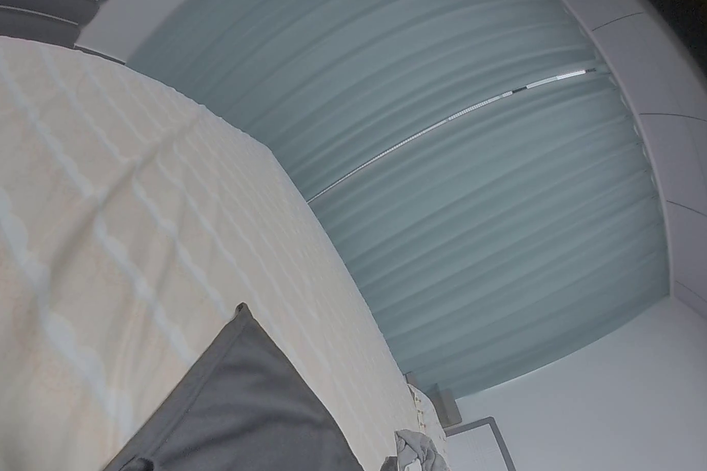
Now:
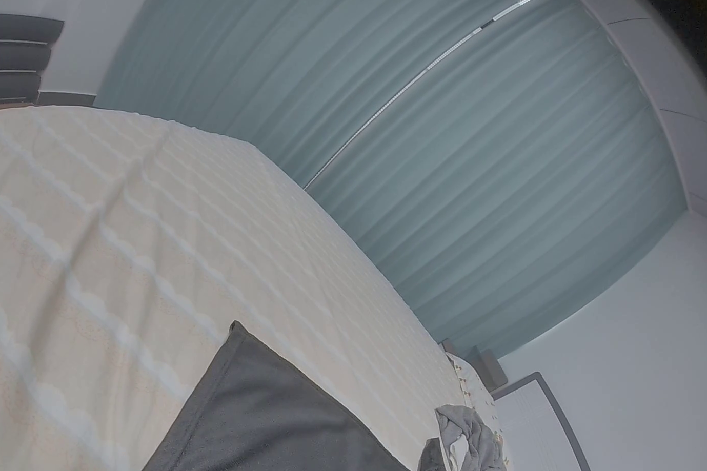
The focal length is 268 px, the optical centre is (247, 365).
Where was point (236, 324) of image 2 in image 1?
[243, 306]
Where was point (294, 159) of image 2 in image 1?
[303, 173]
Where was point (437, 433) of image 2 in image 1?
[395, 453]
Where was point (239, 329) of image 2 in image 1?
[246, 311]
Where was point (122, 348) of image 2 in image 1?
[139, 299]
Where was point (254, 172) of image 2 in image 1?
[268, 175]
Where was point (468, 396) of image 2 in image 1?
[424, 427]
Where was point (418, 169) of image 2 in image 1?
[417, 209]
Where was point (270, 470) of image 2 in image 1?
[260, 449]
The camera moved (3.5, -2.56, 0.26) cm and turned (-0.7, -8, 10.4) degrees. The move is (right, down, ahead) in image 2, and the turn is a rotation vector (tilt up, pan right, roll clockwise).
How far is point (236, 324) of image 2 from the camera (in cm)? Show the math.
In image 1: (243, 306)
Lens distortion: small
With the camera's turn undone = (243, 306) rotated by (0.7, 8, -10.4) degrees = (269, 301)
Parallax in x = 269 - 236 = 33 px
Pixels from centre = 269 - 247 = 22 px
Depth = (focal length * move right - pixels from centre * move ahead) / parallax = (268 * 3.5 - 22 * 0.26) / 33 = (938 - 5.72) / 33 = 932.28 / 33 = 28.3 cm
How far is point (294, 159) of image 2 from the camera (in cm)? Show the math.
In image 1: (303, 173)
Lens distortion: too large to triangulate
Depth by eye ≈ 118.6 cm
